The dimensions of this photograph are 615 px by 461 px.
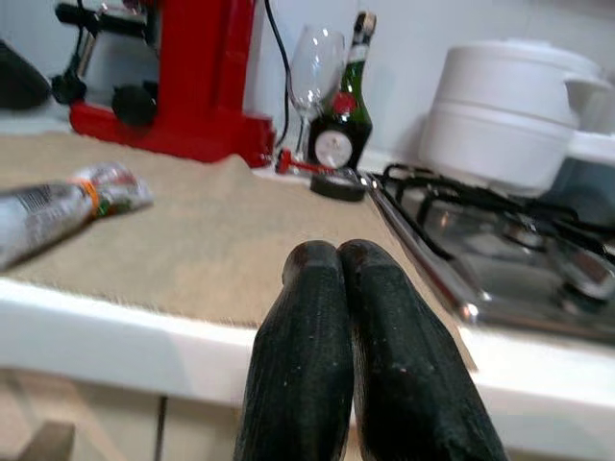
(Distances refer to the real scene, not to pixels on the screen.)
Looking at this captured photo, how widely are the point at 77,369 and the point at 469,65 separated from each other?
53.1cm

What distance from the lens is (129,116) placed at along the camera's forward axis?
1.557 feet

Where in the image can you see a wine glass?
(313, 72)

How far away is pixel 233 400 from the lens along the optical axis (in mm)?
181

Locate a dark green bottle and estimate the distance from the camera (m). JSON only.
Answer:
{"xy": [342, 107], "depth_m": 0.588}

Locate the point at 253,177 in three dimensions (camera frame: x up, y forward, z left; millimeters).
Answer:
(59, 473, 64)

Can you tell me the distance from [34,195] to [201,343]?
0.124 meters

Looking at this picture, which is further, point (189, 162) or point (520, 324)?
point (189, 162)

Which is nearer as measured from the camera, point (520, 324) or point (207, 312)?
point (207, 312)

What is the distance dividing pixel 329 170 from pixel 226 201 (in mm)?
246

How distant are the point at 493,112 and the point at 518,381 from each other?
15.48 inches

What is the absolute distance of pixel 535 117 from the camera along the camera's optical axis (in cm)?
47.3

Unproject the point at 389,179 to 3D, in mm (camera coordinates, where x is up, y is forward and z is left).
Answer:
(70, 581, -125)

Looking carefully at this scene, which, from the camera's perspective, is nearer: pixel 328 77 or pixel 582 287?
pixel 582 287

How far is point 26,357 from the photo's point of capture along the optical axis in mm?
173

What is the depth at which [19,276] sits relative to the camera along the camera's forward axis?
0.176 m

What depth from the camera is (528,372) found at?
194 mm

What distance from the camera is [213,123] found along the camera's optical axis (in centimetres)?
49.4

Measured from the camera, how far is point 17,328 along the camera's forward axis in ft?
0.549
